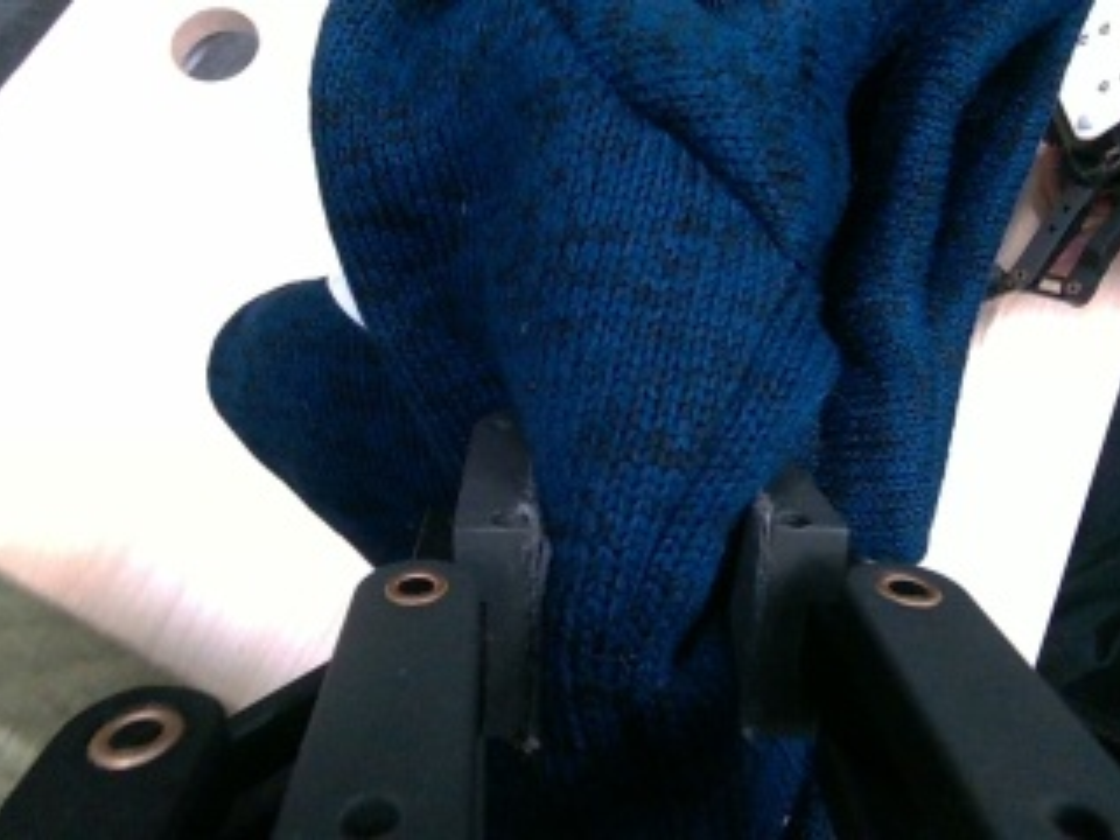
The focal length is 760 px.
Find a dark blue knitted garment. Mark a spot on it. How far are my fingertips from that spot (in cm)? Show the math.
Where the fingertips would meet: pixel (614, 470), depth ≈ 11.4 cm
Dark blue knitted garment: pixel (670, 194), depth ≈ 8.3 cm
Forward = object depth - fingertip depth = 8.3 - 11.4 = -3.1 cm
Right of the fingertips ≈ 0.4 cm
Down from the fingertips ≈ -3.2 cm
Total distance = √(forward² + right² + down²) = √((-3.1)² + 0.4² + (-3.2)²) = 4.5 cm
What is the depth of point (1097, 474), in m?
0.469
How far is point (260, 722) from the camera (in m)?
0.067
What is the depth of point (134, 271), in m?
0.385
